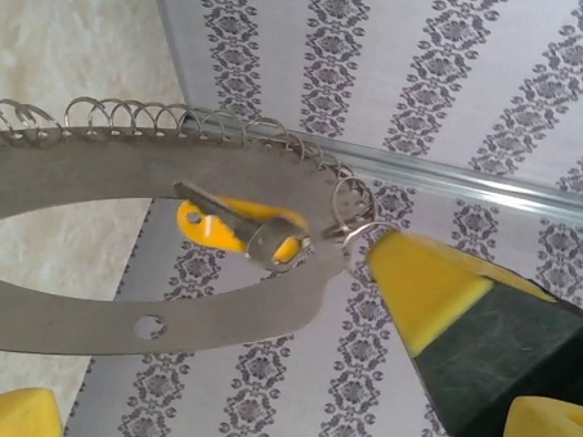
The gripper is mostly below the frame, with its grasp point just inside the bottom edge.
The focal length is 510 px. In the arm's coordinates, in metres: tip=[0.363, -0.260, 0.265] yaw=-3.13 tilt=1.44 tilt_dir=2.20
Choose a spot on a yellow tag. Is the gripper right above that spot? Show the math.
Yellow tag: at (212, 231)
Where the gripper would land: left of the image
Offset right in the image: about 0.044 m
Offset up in the image: about -0.091 m
Image right, in the arm's axes = (cos(yaw), sin(yaw)) = (cos(-3.13), sin(-3.13)) = (-1.000, -0.012)
Image up, in the arm's axes = (-sin(yaw), cos(yaw)) = (0.012, -1.000)
Move = offset right * image right + offset up * image up = 0.044 * (-1.000, -0.012) + (-0.091) * (0.012, -1.000) = (-0.045, 0.090) m
Target = tip + move = (0.363, -0.260) + (-0.045, 0.090) = (0.318, -0.170) m
Length of the move = sqrt((-0.045)^2 + 0.090^2) = 0.101 m
Lined up (within 0.02 m)? 0.101 >= 0.02, so no
